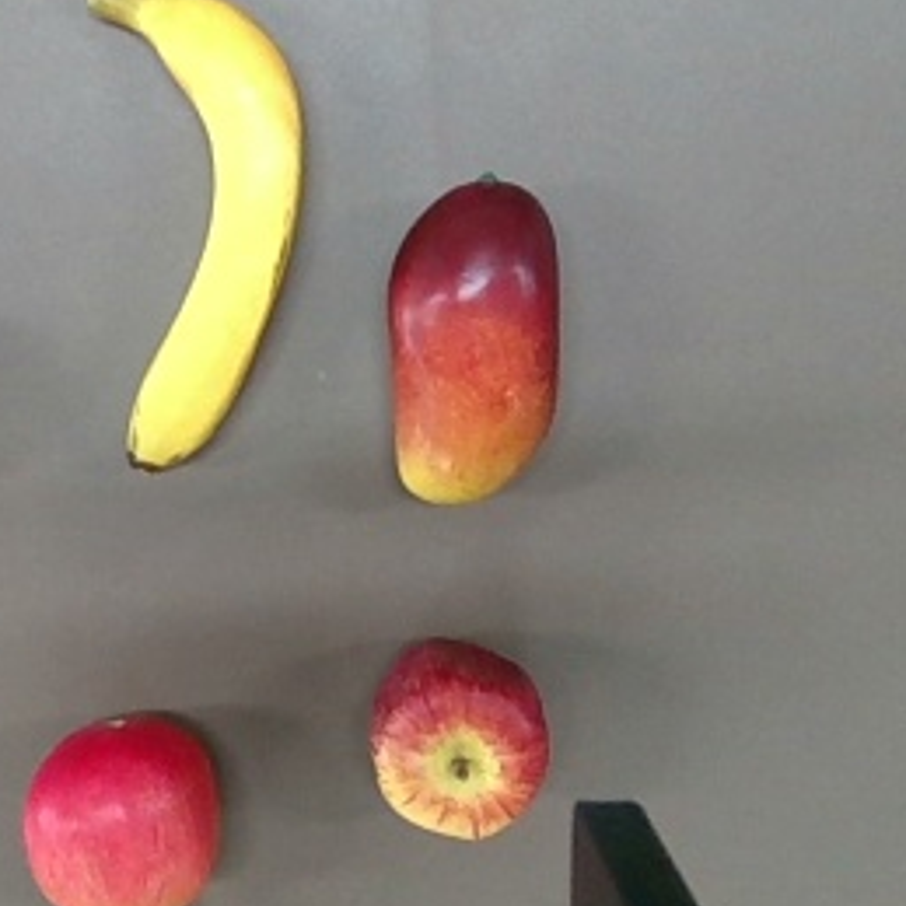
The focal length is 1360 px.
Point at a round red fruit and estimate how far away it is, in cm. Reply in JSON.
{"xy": [124, 820], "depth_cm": 50.4}
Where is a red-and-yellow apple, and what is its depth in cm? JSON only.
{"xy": [456, 736], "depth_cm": 49.7}
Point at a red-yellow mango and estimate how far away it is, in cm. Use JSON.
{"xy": [473, 337], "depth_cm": 48.1}
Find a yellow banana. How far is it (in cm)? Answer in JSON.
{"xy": [218, 229], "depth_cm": 50.8}
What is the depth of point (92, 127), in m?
0.537
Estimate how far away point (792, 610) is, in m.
0.541
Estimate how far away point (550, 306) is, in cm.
49.0
